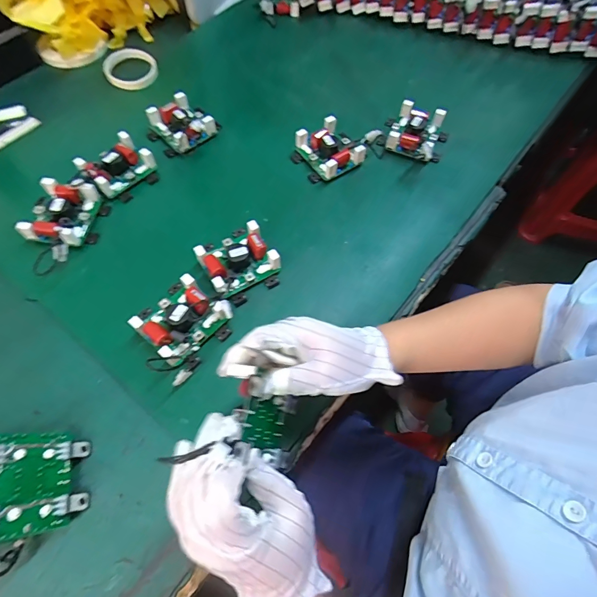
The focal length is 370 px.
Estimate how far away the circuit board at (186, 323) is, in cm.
42.8
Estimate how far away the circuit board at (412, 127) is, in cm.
57.4
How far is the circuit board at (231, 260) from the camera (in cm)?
47.4
